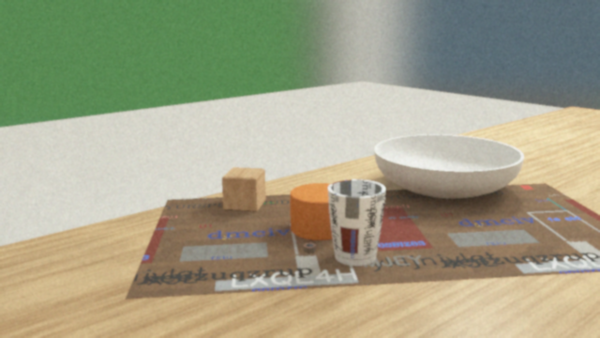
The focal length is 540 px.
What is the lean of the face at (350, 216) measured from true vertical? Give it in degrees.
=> 5 degrees
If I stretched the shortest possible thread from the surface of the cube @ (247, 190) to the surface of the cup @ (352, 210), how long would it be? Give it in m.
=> 0.12 metres
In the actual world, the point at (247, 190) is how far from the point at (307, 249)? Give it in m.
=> 0.12 metres
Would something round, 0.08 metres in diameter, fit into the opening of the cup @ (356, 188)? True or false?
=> false
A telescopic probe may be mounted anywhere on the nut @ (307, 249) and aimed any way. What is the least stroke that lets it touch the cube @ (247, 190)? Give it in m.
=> 0.10 metres
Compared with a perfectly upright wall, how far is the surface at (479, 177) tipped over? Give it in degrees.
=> 7 degrees
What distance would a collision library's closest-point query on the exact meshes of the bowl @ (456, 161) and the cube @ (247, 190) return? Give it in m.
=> 0.12 metres
